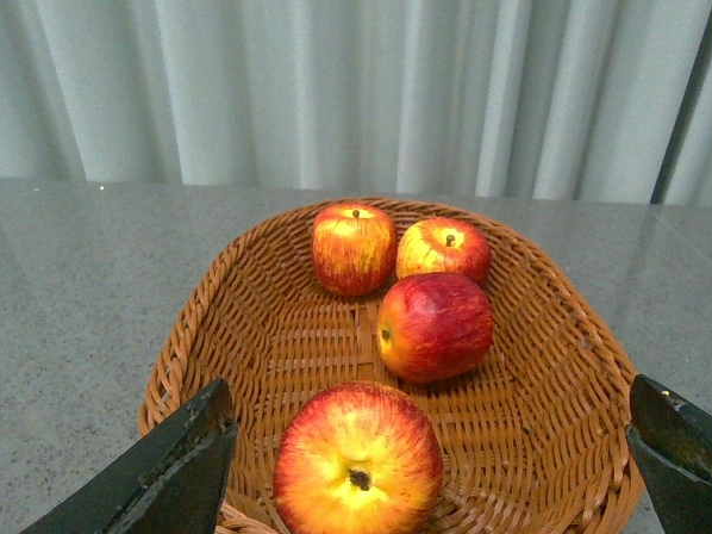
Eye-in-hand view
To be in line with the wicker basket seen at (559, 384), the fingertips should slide 4 inches to the right.
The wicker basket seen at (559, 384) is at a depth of 11 inches.
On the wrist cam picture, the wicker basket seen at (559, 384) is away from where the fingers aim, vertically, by 5 inches down.
